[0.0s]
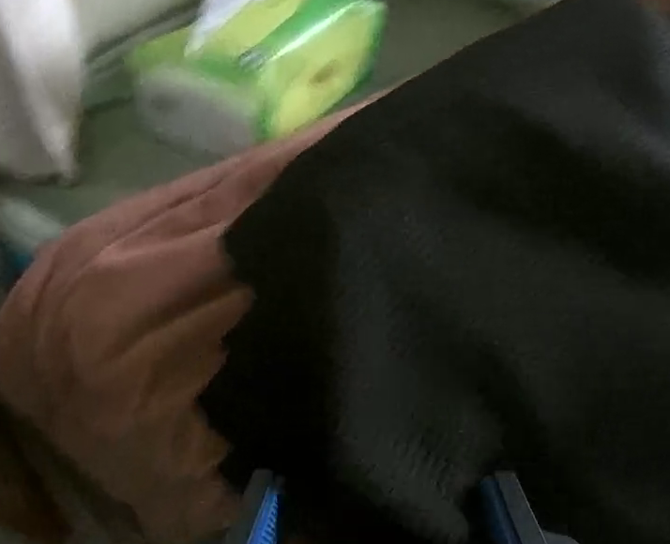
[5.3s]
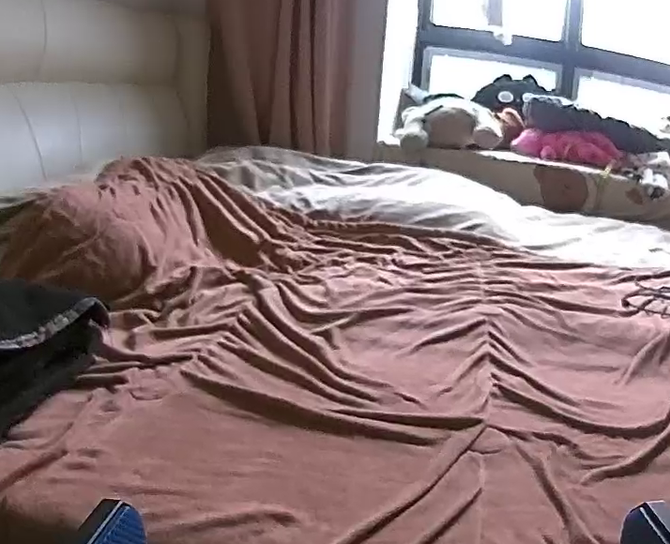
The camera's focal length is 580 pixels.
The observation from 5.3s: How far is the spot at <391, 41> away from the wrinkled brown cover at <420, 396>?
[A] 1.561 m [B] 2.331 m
A
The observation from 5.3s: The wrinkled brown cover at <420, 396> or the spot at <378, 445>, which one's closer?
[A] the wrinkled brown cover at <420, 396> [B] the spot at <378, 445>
B
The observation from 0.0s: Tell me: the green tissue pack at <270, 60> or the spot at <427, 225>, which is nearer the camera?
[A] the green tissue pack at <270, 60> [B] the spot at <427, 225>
B
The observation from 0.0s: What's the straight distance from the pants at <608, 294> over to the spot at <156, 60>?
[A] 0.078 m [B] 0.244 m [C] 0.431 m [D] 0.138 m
B
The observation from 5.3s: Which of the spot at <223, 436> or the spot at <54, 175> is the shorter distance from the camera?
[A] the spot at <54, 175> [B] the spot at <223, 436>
B
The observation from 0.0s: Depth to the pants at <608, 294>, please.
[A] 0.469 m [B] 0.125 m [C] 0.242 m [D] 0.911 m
B
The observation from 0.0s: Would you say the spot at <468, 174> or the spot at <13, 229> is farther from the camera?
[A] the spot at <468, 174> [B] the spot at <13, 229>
B
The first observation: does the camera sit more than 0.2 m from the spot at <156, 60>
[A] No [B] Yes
B
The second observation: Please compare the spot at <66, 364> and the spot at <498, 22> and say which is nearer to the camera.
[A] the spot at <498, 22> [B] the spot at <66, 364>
B
